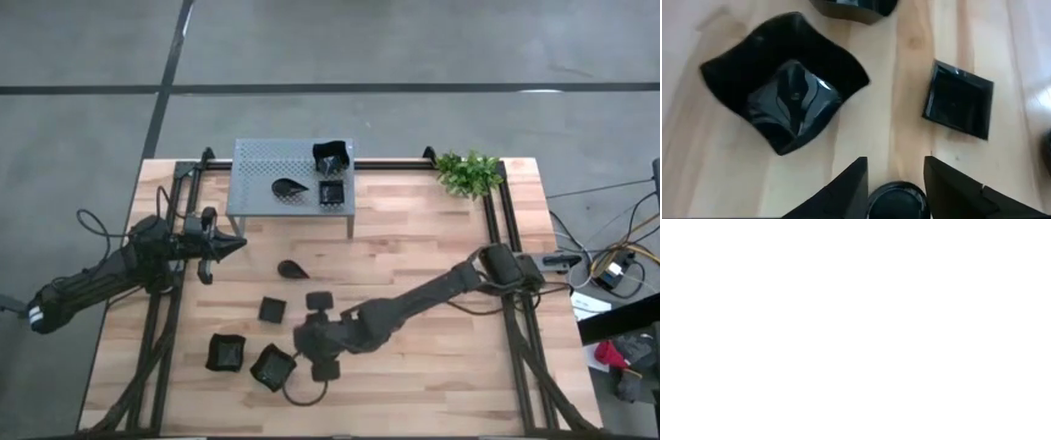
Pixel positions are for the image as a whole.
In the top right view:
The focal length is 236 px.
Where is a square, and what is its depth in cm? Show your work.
Pixel: (960, 97)
Edges: (928, 88), (991, 110)
Size in pixels = √((991 − 928)² + (110 − 88)²) = 67 px
Actual size ≈ 6.1 cm
Distance from the camera = focal length × actual size ÷ size in pixels = 236 × 6.1 ÷ 67 = 21.5 cm
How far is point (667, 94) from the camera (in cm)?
17.4
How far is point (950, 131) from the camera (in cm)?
21.4
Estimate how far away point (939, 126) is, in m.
0.214
